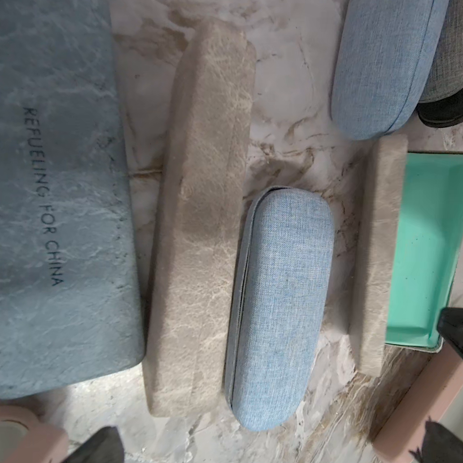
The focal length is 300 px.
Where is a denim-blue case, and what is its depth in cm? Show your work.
Location: (286, 245)
Opposite edges: (259, 430), (295, 188)
Apparent size = sqrt((295 - 259)^2 + (430 - 188)^2) = 245 px
Physical size ≈ 15.5 cm
Distance from the camera = focal length * physical size / apparent size = 300 * 15.5 / 245 = 19.0 cm
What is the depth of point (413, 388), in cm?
35.4
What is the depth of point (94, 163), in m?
0.129
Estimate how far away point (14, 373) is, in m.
0.131
